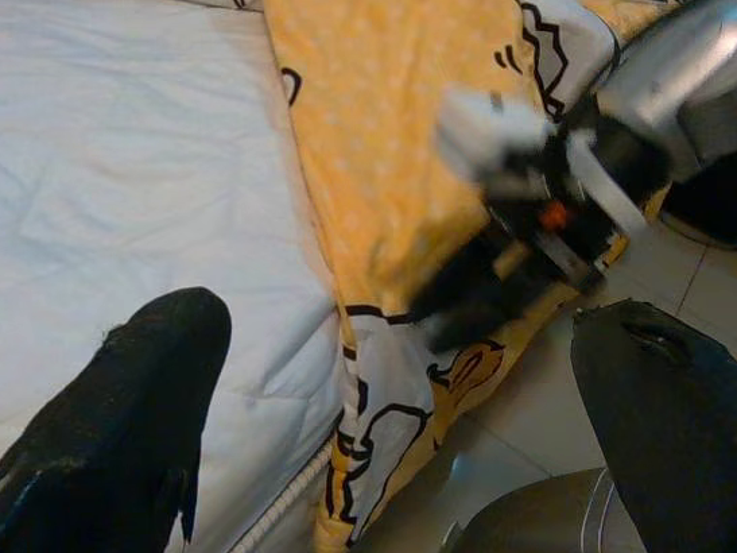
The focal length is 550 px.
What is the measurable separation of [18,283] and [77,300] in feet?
0.11

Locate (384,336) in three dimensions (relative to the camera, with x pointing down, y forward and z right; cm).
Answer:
(3.7, 33.5, 1.0)

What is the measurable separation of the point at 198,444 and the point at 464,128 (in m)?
0.22

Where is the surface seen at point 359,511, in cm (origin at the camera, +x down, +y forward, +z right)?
(16.4, 38.2, -0.7)

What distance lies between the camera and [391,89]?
16.80 inches

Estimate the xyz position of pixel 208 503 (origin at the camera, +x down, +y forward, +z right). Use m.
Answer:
(0.113, 0.271, -0.080)

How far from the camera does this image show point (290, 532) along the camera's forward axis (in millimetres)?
365

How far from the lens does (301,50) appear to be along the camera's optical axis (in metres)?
0.44

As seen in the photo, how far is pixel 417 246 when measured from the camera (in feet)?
1.14

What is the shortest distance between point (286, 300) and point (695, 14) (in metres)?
0.24

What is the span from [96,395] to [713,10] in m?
0.28

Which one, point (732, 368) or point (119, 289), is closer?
point (732, 368)

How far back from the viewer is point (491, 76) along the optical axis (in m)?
0.44

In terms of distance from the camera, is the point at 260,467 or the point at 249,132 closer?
the point at 260,467

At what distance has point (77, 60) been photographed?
1.388ft

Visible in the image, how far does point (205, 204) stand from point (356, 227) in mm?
99

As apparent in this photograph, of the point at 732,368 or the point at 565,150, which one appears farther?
the point at 565,150

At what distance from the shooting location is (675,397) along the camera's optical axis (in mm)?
74

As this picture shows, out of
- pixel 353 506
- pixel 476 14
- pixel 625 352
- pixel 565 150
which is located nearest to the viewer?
pixel 625 352

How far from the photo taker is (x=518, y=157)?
0.26m

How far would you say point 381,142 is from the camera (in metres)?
0.39

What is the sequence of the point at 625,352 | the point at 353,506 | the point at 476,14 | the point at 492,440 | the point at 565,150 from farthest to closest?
the point at 492,440 → the point at 476,14 → the point at 353,506 → the point at 565,150 → the point at 625,352

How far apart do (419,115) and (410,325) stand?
0.16 metres
